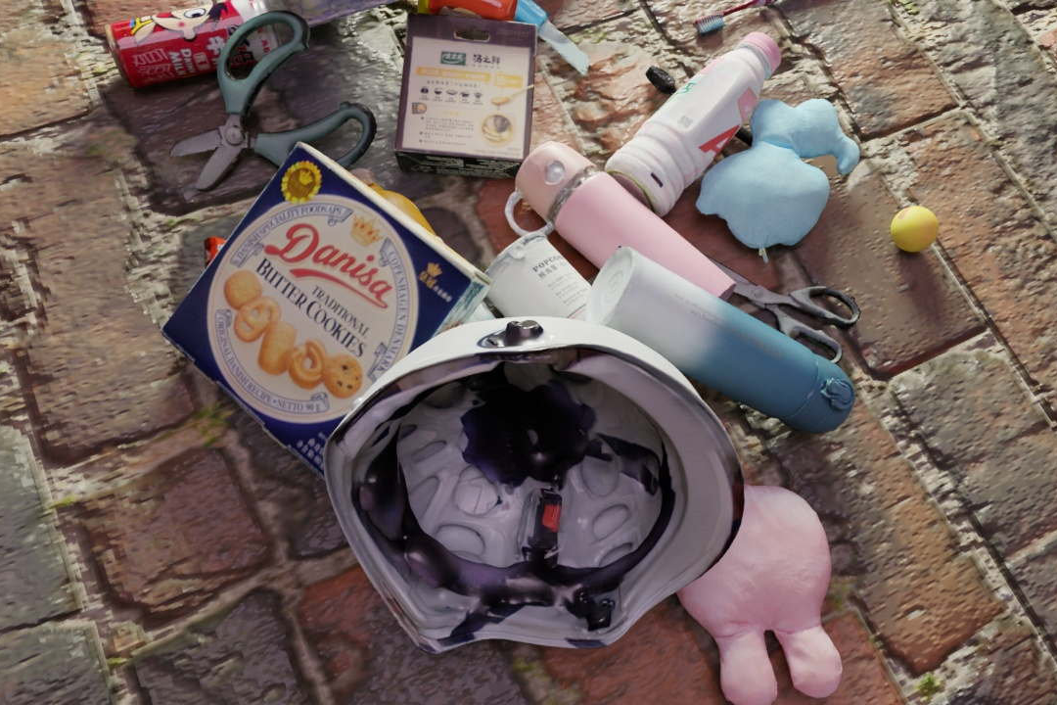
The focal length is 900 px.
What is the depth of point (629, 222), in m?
0.711
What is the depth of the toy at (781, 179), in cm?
79.5
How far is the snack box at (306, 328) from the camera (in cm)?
65.7
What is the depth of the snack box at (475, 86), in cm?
77.6
